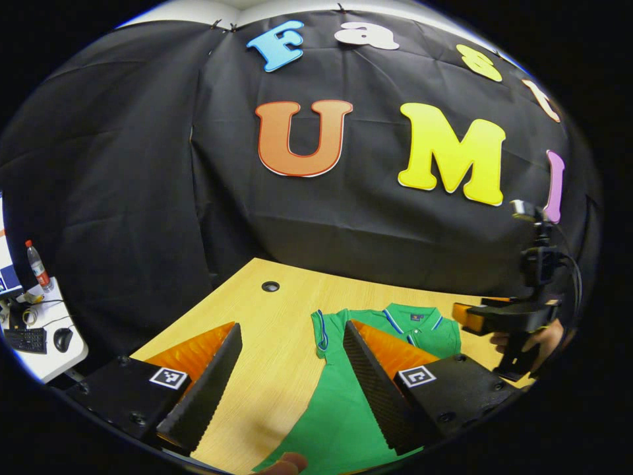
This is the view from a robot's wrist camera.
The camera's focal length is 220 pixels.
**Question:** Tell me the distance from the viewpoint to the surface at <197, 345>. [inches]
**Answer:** 3.8 in

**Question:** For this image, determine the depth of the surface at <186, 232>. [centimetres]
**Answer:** 66.1 cm

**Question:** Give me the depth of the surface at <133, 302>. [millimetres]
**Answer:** 512 mm

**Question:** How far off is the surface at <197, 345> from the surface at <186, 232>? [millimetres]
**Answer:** 696 mm

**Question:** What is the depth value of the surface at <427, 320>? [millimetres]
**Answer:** 457 mm

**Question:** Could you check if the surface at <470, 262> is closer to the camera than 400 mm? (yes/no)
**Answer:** no

